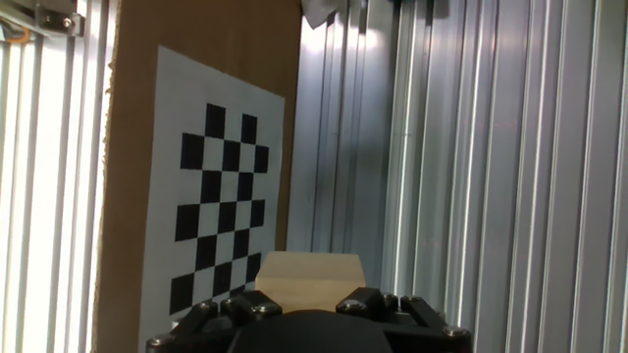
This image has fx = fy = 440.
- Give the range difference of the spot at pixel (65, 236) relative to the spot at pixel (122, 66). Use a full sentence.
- The depth of the spot at pixel (65, 236) minus the depth of the spot at pixel (122, 66) comes out to 259 mm.
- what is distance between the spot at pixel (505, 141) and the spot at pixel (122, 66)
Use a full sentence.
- The Euclidean distance from the spot at pixel (505, 141) to the spot at pixel (122, 66) measures 435 mm.
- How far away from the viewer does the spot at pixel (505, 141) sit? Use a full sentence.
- From where the picture was taken, the spot at pixel (505, 141) is about 540 mm away.
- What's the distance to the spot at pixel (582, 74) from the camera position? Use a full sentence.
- From where the picture was taken, the spot at pixel (582, 74) is about 535 mm away.
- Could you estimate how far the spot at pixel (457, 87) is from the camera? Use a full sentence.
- From the look of it, the spot at pixel (457, 87) is 541 mm from the camera.
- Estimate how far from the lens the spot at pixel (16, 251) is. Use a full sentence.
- The z-distance from the camera to the spot at pixel (16, 251) is 555 mm.
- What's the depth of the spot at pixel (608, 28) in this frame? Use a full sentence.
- In camera coordinates, the spot at pixel (608, 28) has a depth of 532 mm.
